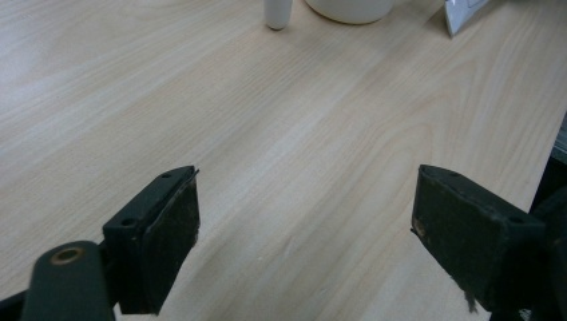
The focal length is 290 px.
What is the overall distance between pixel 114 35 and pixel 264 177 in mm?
135

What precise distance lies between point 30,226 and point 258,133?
105 mm

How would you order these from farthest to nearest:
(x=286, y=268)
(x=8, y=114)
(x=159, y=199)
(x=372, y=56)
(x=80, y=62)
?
1. (x=372, y=56)
2. (x=80, y=62)
3. (x=8, y=114)
4. (x=286, y=268)
5. (x=159, y=199)

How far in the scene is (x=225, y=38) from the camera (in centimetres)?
18.7

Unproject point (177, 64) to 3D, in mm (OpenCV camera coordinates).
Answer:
(-63, -57, 171)

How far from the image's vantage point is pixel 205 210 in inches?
5.05

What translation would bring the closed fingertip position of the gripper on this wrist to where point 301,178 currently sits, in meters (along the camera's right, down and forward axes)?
(-0.001, 0.001, 0.027)

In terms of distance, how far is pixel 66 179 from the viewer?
129 mm

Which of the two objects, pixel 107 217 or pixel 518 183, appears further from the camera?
pixel 518 183

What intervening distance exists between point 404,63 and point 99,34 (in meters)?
0.194

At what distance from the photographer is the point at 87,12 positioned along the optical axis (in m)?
0.187

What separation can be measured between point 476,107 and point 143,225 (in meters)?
0.192

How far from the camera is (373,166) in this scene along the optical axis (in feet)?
0.485

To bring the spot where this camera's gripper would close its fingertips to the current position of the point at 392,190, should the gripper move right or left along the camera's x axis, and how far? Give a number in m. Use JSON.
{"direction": "right", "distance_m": 0.044}

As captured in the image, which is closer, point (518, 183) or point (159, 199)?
point (159, 199)

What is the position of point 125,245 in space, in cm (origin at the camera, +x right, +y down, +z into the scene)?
(-3.4, 1.8, 6.3)

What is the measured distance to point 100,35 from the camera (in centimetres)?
17.8

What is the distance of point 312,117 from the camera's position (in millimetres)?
160

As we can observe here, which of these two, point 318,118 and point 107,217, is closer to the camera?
point 107,217

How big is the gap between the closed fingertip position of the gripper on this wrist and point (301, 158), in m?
0.034

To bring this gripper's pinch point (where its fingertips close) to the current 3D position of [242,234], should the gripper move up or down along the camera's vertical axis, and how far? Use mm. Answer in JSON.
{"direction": "down", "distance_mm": 24}

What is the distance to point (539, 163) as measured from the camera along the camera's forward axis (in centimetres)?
15.9

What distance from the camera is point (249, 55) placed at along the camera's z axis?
0.181 m

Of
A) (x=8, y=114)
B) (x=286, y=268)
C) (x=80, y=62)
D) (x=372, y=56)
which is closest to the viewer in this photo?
(x=286, y=268)

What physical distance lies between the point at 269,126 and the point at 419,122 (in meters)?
0.086

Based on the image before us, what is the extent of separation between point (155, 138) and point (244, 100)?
50 millimetres

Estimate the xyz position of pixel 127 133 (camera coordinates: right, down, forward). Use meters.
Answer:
(-0.078, -0.014, 0.145)
